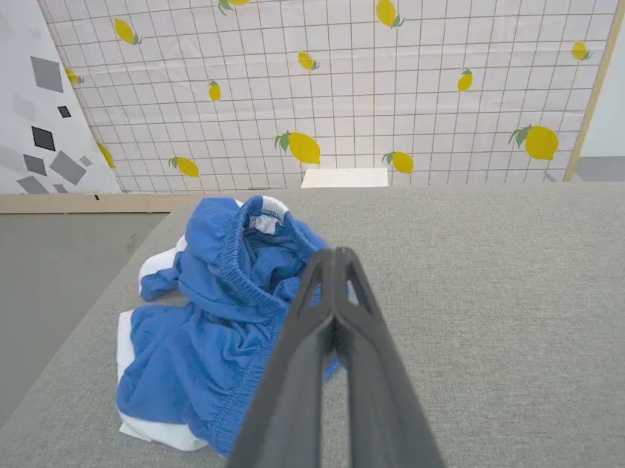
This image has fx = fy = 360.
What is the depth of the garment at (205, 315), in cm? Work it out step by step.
Physical size: about 17.3 cm
Opposite edges: (148, 438), (261, 196)
Apparent size = sqrt((261 - 148)^2 + (438 - 196)^2) = 267 px
Distance from the camera = focal length * physical size / apparent size = 360 * 17.3 / 267 = 23.3 cm
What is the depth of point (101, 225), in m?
1.10
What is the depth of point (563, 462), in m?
0.19
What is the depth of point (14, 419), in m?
0.26
